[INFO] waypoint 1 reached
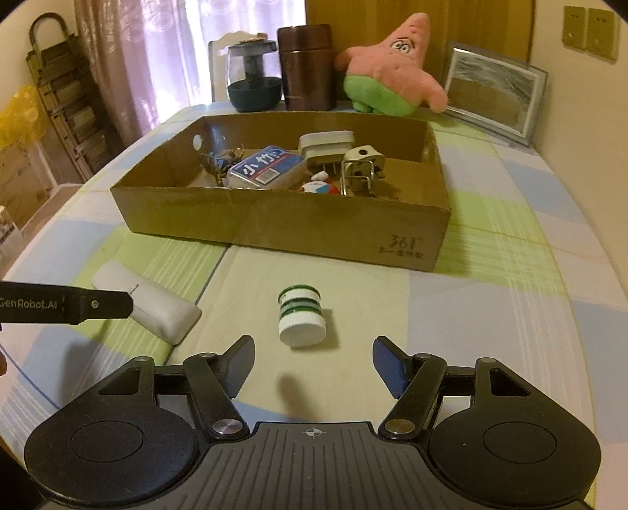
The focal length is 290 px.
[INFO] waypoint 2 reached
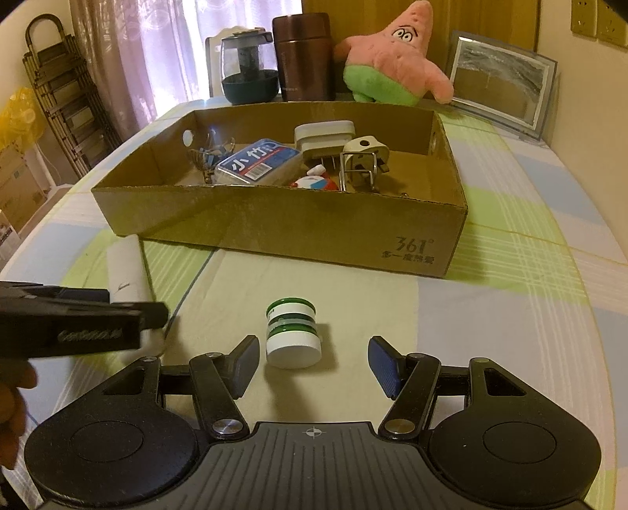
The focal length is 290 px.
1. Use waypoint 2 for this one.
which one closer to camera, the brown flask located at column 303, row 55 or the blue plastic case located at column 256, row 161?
The blue plastic case.
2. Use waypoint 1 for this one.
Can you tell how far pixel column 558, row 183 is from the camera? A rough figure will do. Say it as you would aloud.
Thirty-five centimetres.
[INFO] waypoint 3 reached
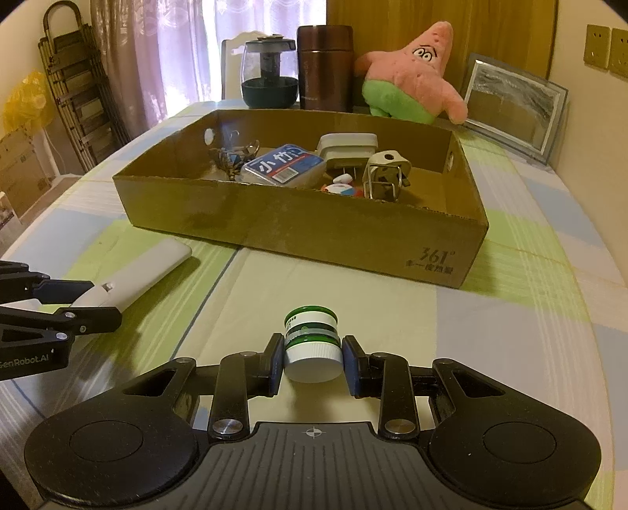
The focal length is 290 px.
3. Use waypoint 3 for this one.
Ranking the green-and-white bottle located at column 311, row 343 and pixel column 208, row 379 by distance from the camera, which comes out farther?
The green-and-white bottle located at column 311, row 343.
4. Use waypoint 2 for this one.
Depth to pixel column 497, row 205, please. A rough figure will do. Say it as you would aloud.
Twenty-seven centimetres.
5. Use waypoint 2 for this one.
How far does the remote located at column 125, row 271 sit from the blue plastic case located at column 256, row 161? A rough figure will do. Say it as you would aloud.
Sixteen centimetres.
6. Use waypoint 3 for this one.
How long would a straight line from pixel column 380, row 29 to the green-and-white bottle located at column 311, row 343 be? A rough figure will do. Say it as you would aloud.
Sixty-four centimetres.
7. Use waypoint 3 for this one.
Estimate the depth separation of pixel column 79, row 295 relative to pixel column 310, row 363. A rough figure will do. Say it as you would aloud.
Five centimetres.
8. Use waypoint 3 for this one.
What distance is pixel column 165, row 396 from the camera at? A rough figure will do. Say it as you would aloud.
Six centimetres.
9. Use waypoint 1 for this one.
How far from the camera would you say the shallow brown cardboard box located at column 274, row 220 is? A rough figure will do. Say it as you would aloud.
Twenty-four centimetres.
